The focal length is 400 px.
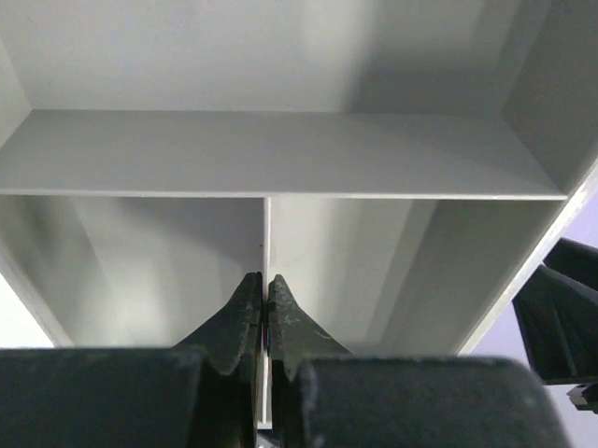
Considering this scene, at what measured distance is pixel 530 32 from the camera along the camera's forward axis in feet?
0.395

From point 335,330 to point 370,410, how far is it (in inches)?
7.18

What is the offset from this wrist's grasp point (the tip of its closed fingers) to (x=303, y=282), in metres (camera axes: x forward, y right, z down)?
(0.034, 0.015, 0.006)

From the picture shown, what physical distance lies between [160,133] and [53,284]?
66mm

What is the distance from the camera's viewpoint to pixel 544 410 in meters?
0.032

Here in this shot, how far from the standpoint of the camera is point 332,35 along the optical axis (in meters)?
0.117

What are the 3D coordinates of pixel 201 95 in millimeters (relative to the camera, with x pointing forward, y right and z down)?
(125, -31, -40)

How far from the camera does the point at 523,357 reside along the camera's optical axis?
65.1cm

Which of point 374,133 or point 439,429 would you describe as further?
point 374,133

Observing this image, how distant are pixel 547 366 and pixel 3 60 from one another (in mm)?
303

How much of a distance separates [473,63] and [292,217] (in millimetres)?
79

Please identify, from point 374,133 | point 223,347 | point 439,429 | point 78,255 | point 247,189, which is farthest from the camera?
point 78,255

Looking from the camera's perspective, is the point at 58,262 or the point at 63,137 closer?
the point at 63,137

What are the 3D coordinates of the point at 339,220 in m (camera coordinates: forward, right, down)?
(0.161, 0.016, -0.001)

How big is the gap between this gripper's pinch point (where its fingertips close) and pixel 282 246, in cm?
2.2

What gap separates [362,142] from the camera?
12.0 centimetres

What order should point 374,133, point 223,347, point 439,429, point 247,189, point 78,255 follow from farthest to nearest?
1. point 78,255
2. point 374,133
3. point 247,189
4. point 223,347
5. point 439,429

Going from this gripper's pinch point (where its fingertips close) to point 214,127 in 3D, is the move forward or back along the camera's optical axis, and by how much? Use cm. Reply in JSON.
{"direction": "back", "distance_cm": 2.7}

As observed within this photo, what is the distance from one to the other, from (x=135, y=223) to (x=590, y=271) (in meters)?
0.282

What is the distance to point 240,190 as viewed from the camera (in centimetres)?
10.1

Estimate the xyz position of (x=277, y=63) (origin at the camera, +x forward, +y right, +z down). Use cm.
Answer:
(12.0, -0.7, -4.8)

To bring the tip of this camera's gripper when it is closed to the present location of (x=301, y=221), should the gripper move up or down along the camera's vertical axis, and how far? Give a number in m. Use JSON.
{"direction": "up", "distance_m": 0.021}

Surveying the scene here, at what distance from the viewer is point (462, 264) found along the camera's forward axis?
0.501ft

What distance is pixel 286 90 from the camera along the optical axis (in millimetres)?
126

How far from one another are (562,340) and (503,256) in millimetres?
152

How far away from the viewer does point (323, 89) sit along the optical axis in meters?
0.127
